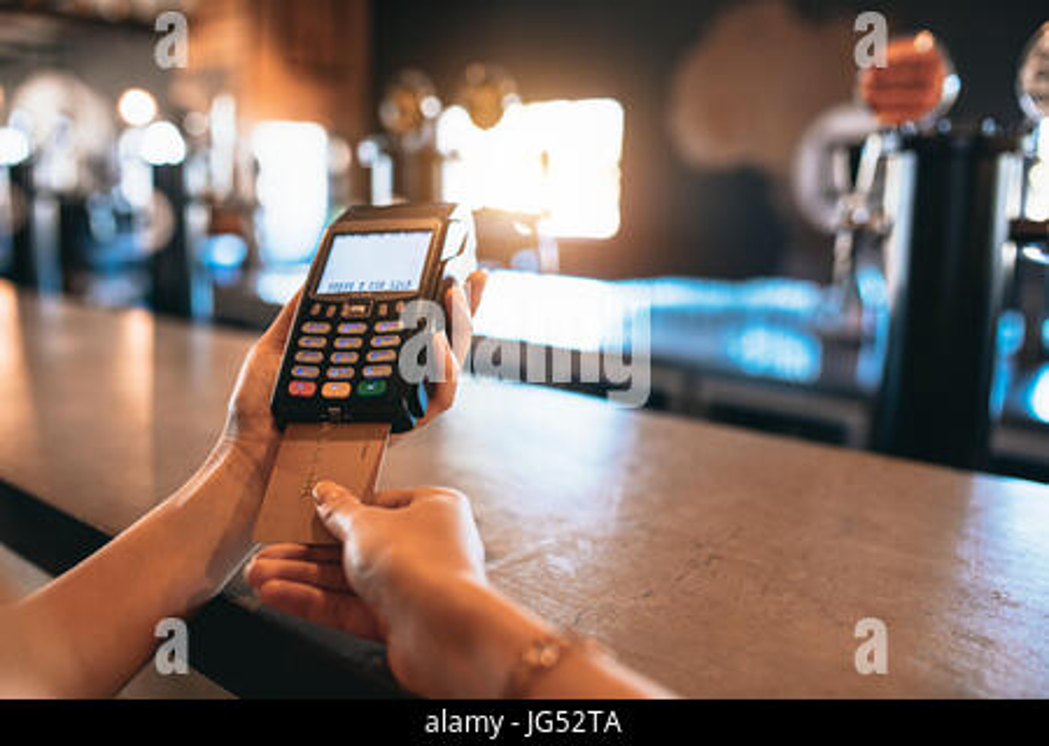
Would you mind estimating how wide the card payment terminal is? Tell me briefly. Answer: Close to 0.086 m.
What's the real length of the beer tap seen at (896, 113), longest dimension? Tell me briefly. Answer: Around 0.281 m, longest side.
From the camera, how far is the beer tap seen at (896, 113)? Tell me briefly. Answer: 1.100 m or so.
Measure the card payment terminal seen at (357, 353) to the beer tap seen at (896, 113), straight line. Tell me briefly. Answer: Roughly 0.637 m in a straight line.
